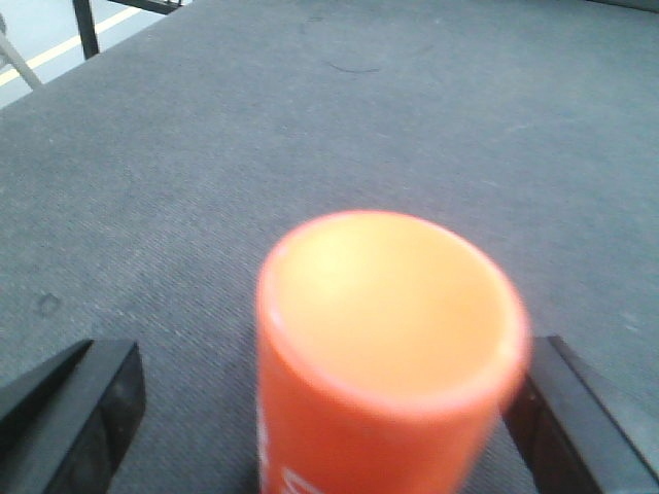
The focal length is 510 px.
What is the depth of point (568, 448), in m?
0.07
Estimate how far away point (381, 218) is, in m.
0.09
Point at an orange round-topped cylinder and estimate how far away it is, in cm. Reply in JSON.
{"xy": [392, 328], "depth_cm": 7.5}
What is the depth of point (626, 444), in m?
0.07
